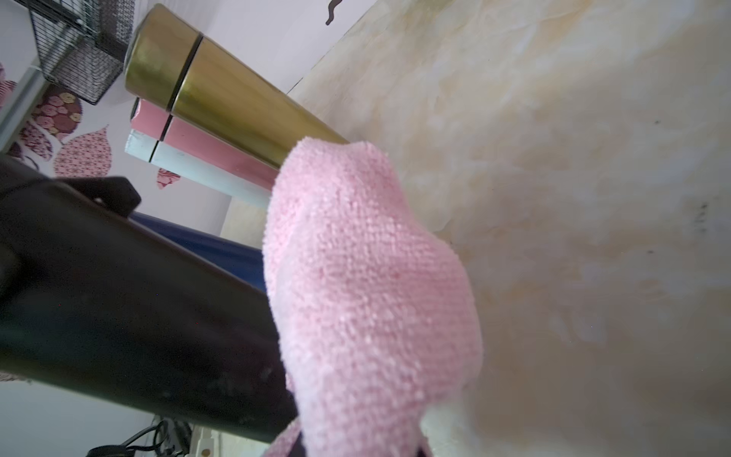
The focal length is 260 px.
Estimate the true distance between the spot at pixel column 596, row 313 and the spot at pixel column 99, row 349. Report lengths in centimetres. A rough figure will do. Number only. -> 23
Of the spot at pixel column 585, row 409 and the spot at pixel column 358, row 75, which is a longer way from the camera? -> spot at pixel column 358, row 75
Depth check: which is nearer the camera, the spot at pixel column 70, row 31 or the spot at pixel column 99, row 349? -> spot at pixel column 99, row 349
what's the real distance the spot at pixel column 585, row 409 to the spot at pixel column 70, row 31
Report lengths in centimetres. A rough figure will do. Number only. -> 102
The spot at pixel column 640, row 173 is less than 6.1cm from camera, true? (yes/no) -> no
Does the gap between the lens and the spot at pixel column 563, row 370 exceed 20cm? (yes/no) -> no
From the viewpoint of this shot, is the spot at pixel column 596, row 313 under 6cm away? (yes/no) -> no
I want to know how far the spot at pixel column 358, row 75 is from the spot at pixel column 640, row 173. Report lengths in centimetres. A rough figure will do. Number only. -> 37
